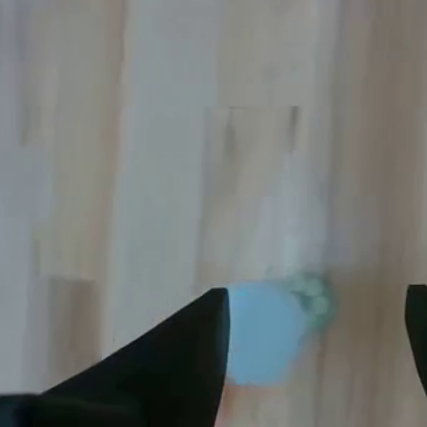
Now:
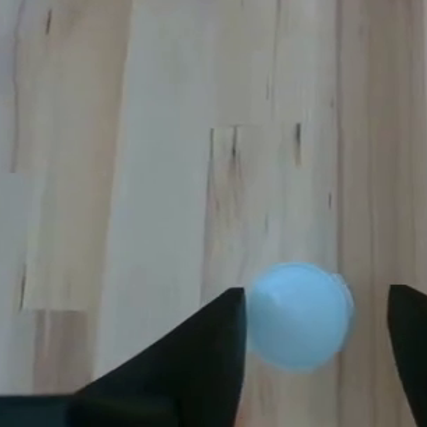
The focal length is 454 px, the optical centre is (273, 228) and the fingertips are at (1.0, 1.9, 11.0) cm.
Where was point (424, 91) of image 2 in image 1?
out of view
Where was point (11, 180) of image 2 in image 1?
[23, 149]
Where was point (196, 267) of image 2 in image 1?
[192, 248]
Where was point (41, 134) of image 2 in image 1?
[48, 104]
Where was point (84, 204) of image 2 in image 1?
[90, 178]
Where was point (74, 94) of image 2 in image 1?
[78, 63]
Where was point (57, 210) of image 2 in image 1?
[66, 181]
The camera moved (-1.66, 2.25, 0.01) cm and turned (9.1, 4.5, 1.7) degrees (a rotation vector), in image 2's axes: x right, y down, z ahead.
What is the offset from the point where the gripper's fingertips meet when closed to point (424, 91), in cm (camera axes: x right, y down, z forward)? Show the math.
In image 1: out of view, so can't triangulate
Estimated depth ≈ 17.5 cm
Right of the camera = (x - centre x) × depth / focal length = (424 - 273) × 17.5 / 454 = 5.8 cm
Down from the camera = (y - centre y) × depth / focal length = (91 - 228) × 17.5 / 454 = -5.3 cm
Offset = (right, down, depth) - fingertips = (5.8, -5.3, 17.5) - (1.0, 1.9, 11.0) = (4.8, -7.2, 6.5) cm
Between the fingers? no
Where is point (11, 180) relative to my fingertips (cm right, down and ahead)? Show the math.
In image 1: (23, 149)
Lens distortion: small
With the camera's turn undone = (23, 149) rotated by (-9.1, -4.5, -1.7) degrees = (-23, 228)
Parallax in y = 228 - 180 = 48 px
Pixels from centre = 228 - 228 = 0 px
Depth = (focal length × move down - pixels from centre × move ahead) / parallax = (454 × 2.25 - 0 × 0.01) / 48 = (1021.5 - 0) / 48 = 1021.5 / 48 = 21.3 cm
Right of the camera = (x - centre x) × depth / focal length = (11 - 273) × 21.3 / 454 = -12.3 cm
Down from the camera = (y - centre y) × depth / focal length = (180 - 228) × 21.3 / 454 = -2.3 cm
Offset = (right, down, depth) - fingertips = (-12.3, -2.3, 21.3) - (1.0, 1.9, 11.0) = (-13.3, -4.2, 10.3) cm
Between the fingers? no
